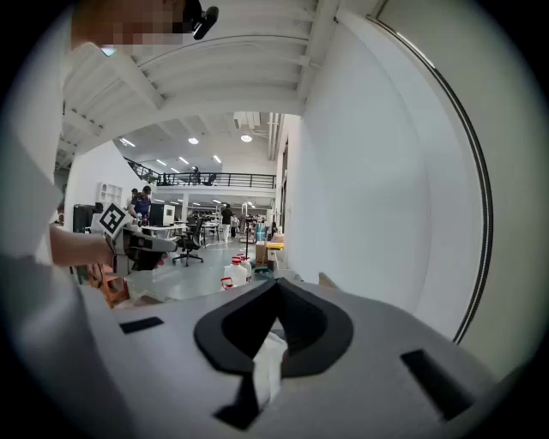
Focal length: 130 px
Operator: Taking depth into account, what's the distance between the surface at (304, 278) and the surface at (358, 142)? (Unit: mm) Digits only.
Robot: 1116
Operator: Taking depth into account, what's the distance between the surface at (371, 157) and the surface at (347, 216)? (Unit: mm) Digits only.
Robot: 283
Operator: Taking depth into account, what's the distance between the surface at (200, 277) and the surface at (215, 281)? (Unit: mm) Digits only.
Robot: 328
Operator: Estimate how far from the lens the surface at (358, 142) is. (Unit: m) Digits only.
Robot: 0.475
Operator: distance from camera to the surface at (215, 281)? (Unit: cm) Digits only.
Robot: 188.2
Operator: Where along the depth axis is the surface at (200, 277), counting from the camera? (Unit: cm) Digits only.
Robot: 194.0
